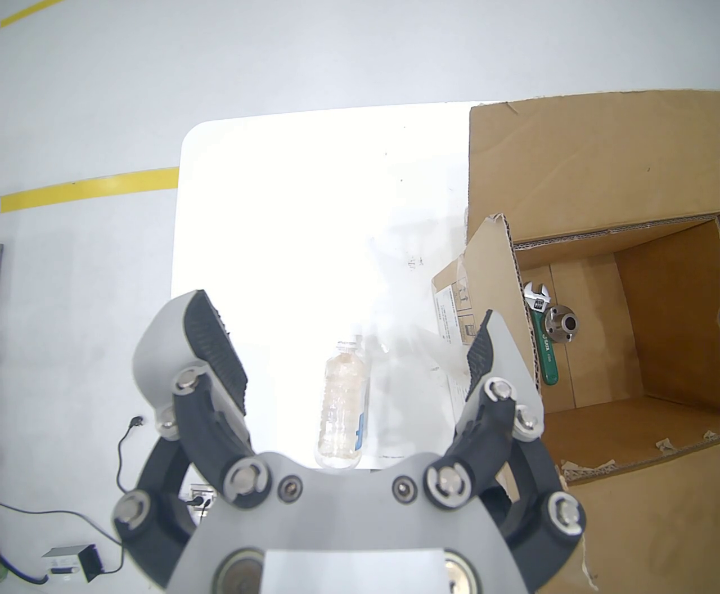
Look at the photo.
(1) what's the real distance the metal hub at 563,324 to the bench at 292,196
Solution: 47.2 cm
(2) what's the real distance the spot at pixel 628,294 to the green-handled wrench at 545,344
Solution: 15.7 cm
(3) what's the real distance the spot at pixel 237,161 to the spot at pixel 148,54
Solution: 153.0 cm
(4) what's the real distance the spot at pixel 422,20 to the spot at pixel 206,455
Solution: 183.9 cm
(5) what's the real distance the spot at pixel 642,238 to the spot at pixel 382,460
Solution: 46.5 cm
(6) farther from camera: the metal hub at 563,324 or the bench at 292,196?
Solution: the bench
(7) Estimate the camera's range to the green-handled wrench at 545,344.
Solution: 40.0 cm
